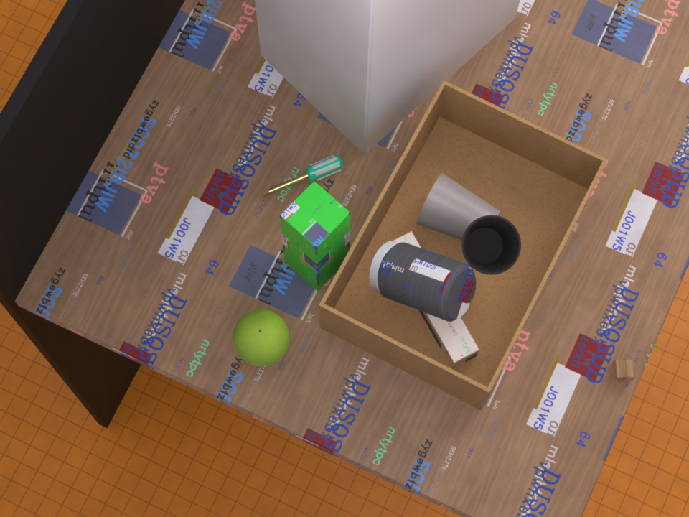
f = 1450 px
Estimate depth: the cup at column 491, row 245. About 2.06 metres.
Give the depth of the block at column 623, row 370 relative to the camera. About 2.06 metres.
Okay, the jar at column 423, row 280 versus point column 67, row 424: which one's closer to the camera? The jar at column 423, row 280.
How far does point column 502, row 430 lie from the point of view of this shot? About 2.06 metres.
How far away from the viewer does point column 559, row 505 sit? About 2.03 metres.
Looking at this photo, what's the depth of point column 421, row 343? About 2.09 metres.
Could you estimate how far point column 527, row 241 is from the camera? About 2.14 metres.
